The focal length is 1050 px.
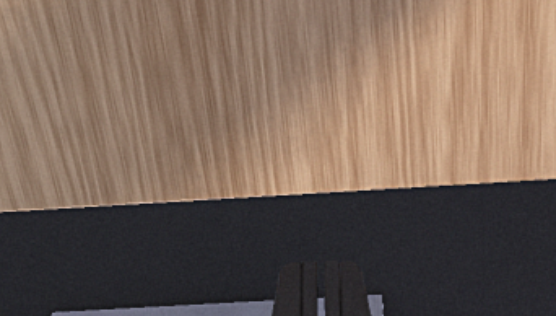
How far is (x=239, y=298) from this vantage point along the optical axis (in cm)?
139.3

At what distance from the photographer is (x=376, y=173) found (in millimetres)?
283

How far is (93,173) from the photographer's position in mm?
288

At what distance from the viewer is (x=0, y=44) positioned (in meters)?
0.267

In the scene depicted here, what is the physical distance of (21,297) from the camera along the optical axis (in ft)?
4.624
